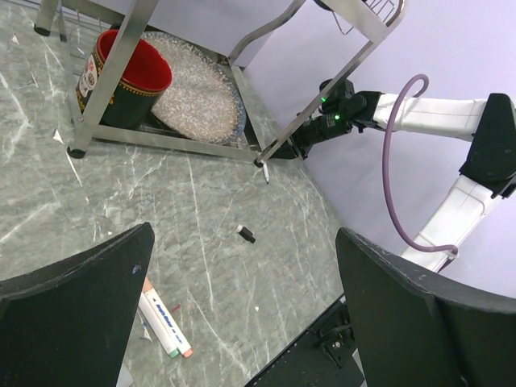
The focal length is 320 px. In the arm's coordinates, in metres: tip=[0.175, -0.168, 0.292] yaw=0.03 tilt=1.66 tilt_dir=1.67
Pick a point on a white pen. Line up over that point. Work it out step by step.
White pen: at (160, 310)
Spot straight below the gripper: (73, 376)
Gap right in the image ≈ 0.065 m
Gap up in the image ≈ 0.082 m
Image right, in the arm's axes = (cos(yaw), sin(yaw)) = (cos(0.03), sin(0.03)) = (1.000, 0.030)
Image up, in the arm's axes = (-sin(yaw), cos(yaw)) = (-0.030, 1.000)
Move = gap right × image right + gap up × image up = 0.065 × (1.000, 0.030) + 0.082 × (-0.030, 1.000) = (0.063, 0.084) m
Target = tip + move = (0.175, -0.168) + (0.063, 0.084) = (0.238, -0.084) m
Length of the move = √(0.063² + 0.084²) = 0.105 m
Already lined up (within 0.02 m)? 0.105 ≥ 0.02, so no
